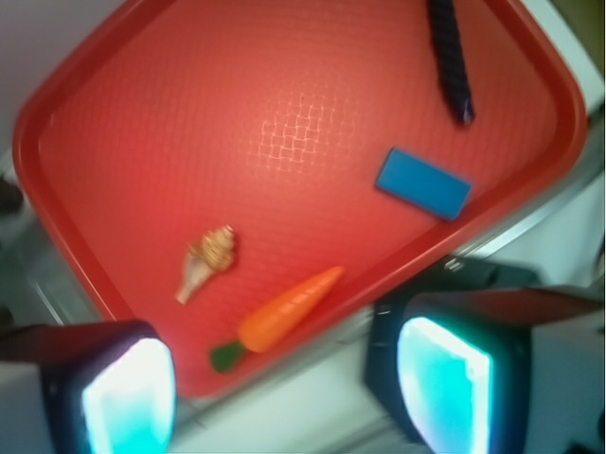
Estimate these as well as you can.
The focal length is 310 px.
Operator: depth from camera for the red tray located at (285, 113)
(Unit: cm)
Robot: about 23.8 cm
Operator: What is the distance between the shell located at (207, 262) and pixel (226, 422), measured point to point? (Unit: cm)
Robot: about 15.2 cm
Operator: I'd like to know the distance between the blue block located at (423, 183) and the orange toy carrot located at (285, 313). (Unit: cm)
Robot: about 13.7 cm
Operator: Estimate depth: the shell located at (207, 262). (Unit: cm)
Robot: about 23.1 cm
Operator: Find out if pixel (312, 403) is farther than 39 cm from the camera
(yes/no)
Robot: no
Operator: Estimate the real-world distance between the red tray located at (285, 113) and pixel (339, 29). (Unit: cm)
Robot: about 7.5 cm
